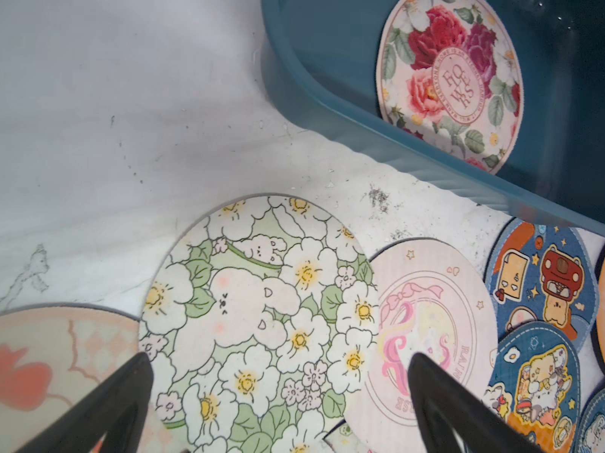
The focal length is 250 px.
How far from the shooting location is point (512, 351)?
0.913 ft

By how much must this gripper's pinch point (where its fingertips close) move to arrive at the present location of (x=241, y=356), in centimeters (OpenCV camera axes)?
(-3.7, 3.8, 8.4)

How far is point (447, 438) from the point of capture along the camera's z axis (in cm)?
8.4

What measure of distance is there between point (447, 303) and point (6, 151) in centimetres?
34.1

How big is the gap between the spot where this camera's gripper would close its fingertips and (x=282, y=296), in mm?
95

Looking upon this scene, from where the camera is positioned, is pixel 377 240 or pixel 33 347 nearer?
pixel 33 347

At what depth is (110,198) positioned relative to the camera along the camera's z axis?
149 millimetres

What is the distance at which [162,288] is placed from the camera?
0.16 meters

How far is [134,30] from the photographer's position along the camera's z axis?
153mm

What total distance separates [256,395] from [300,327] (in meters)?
0.05

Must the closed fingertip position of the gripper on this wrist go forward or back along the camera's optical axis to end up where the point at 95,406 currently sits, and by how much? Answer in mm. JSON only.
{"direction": "back", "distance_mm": 30}

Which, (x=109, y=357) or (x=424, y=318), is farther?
(x=424, y=318)

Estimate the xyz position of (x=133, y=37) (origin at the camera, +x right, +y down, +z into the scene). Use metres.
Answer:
(-0.108, -0.113, 0.153)

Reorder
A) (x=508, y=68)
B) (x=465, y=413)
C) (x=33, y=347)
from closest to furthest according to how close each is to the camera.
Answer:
(x=465, y=413), (x=33, y=347), (x=508, y=68)

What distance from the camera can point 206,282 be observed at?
0.17 m

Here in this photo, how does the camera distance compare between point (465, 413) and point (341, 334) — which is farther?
point (341, 334)

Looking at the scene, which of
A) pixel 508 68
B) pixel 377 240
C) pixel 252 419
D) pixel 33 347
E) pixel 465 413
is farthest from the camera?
pixel 508 68

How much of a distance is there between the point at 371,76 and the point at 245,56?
0.10 metres

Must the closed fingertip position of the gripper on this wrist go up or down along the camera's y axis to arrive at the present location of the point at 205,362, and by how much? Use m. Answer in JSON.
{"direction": "down", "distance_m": 0.038}

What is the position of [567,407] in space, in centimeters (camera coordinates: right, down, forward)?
(30.2, 19.5, 31.6)

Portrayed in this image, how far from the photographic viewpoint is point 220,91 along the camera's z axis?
17.3 cm

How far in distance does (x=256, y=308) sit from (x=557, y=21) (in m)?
0.41

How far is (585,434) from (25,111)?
60.6 cm

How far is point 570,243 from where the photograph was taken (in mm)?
314

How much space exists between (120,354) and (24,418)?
5.4cm

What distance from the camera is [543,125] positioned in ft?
0.95

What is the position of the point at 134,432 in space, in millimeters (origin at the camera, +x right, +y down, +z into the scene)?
(-55, 63, 80)
